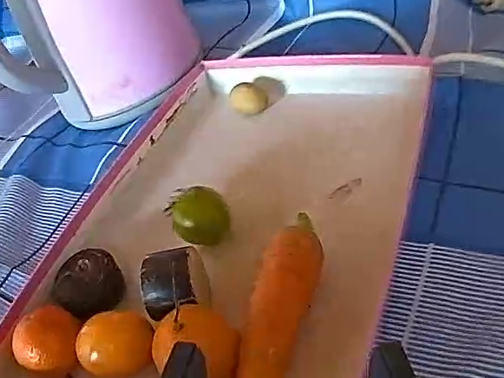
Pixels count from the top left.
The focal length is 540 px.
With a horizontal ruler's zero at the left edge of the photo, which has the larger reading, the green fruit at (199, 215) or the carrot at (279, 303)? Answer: the carrot
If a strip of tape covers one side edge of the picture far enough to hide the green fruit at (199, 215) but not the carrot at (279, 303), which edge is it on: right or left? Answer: left
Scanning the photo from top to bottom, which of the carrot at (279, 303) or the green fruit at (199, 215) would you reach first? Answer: the green fruit
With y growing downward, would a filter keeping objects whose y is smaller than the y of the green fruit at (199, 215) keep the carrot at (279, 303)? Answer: no
